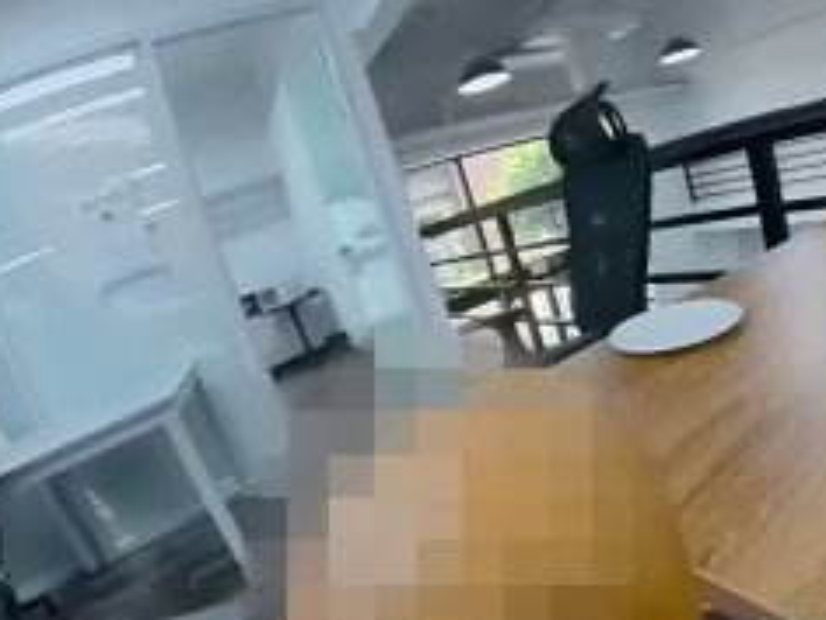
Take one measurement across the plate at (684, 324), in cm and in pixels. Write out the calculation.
Physical size ≈ 14.8 cm
Edges: (615, 344), (739, 309)
Size in the image = √((739 - 615)² + (344 - 309)²) = 129 px
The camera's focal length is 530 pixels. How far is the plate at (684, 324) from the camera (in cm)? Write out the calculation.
Depth = focal length × physical size / size in the image = 530 × 14.8 / 129 = 60.8 cm
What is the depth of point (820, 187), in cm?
540.8
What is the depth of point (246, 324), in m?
2.524
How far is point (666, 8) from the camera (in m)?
5.557
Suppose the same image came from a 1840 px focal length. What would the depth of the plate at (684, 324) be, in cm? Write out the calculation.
Depth = focal length × physical size / size in the image = 1840 × 14.8 / 129 = 211.1 cm
